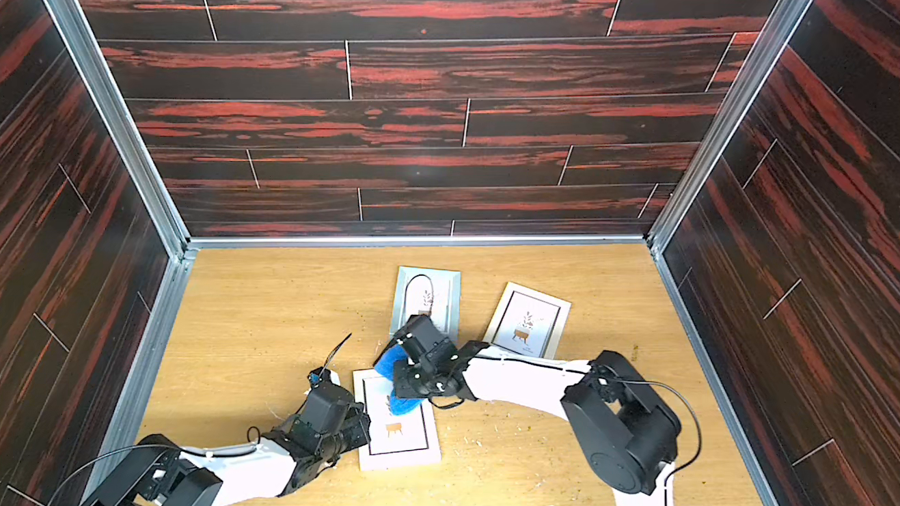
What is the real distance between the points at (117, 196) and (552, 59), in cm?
87.8
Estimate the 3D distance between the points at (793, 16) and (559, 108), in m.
0.38
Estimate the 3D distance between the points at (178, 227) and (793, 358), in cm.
128.2
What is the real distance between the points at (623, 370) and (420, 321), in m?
0.31
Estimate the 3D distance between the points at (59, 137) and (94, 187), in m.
0.12
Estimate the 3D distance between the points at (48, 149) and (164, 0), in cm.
30.7
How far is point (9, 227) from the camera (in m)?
0.73
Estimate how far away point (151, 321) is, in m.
1.14
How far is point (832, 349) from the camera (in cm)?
75.6
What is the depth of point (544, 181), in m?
1.11
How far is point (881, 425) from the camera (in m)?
0.68
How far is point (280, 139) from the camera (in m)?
1.02
